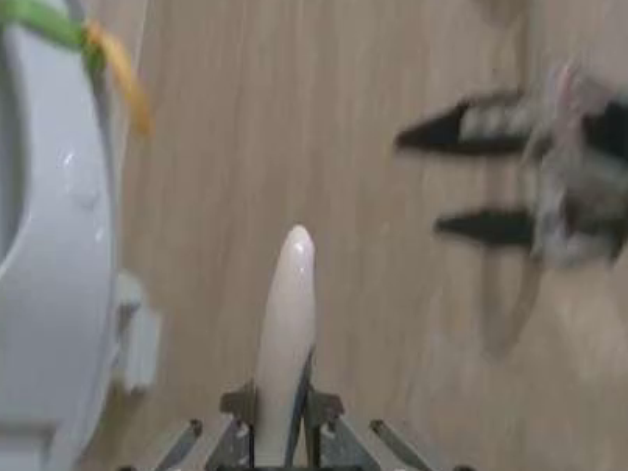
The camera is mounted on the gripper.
**Which one is farther, camera-wise: the toilet brush at (285,339) or pixel (211,222)?**
Pixel (211,222) is farther.

**Is pixel (399,387) farther from the camera than pixel (167,13), or is it the other way around?**
Farther: pixel (167,13)

**Kindly provide the distance between the toilet brush at (285,339) and pixel (399,387). Report lengths in centimeters.**
About 48.5 cm apart.

**Pixel (458,138) and pixel (106,78): distance? Report lengths in centimeters.**
They're about 38.0 cm apart.

**Is pixel (183,16) more in the foreground than pixel (458,138)?**
No.

**Depth to pixel (379,311), please. Report lengths in centimeters.**
68.1 cm.

